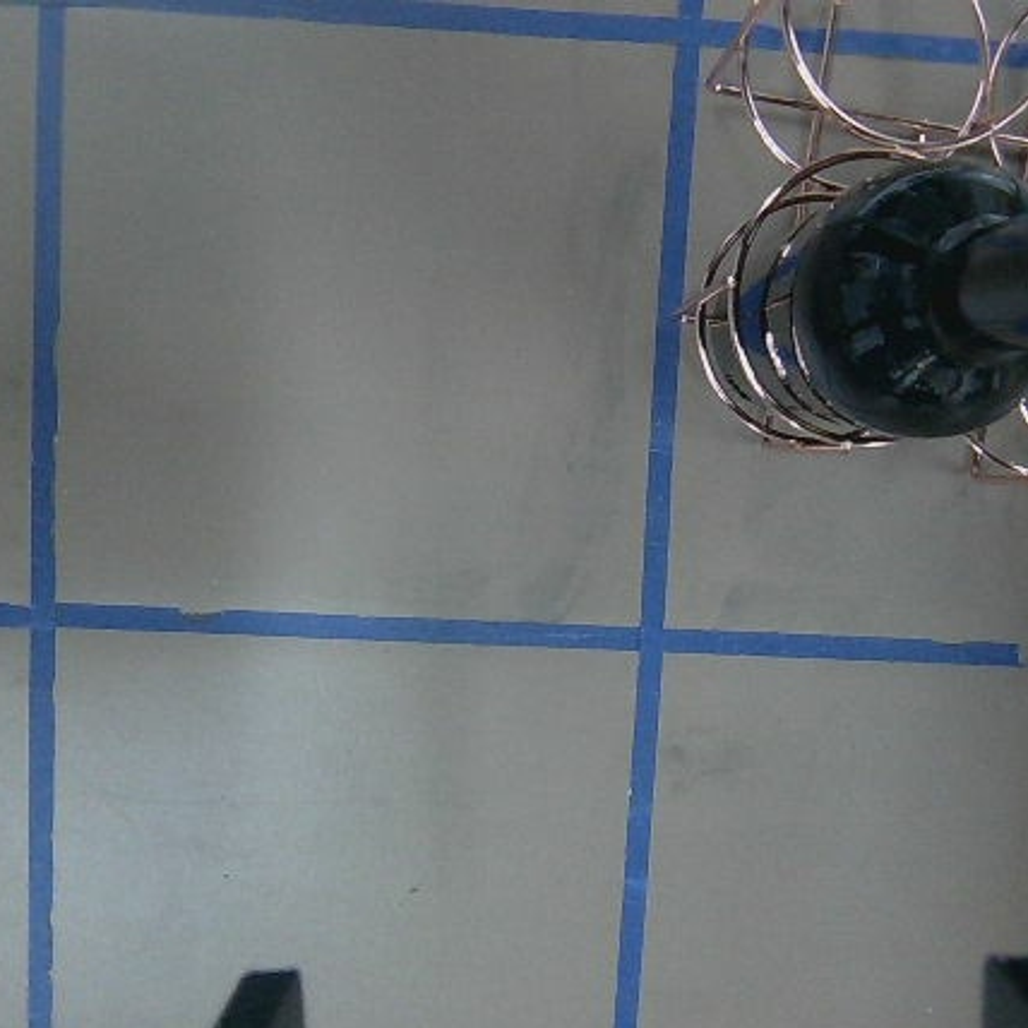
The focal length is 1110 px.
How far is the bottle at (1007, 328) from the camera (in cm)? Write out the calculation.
Real span ≈ 5.8 cm
Opposite edges: (1007, 176), (1007, 411)
Span in pixels = 411 - 176 = 235 px
Distance = focal length · real span / span in pixels = 1110 · 5.8 / 235 = 27.4 cm
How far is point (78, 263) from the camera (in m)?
0.427
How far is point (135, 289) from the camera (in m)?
0.429
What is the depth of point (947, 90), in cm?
43.4
